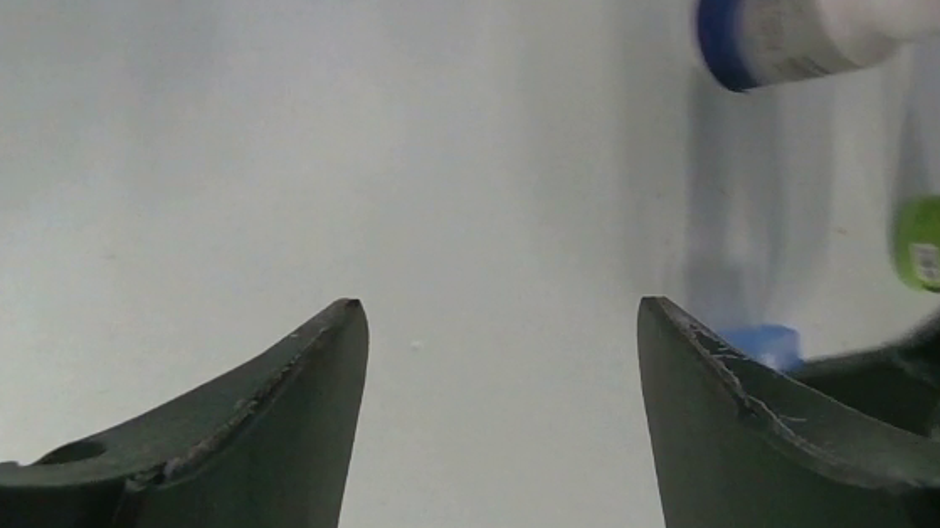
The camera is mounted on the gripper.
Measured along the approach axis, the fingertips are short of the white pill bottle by 129 mm.
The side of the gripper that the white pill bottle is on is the right.
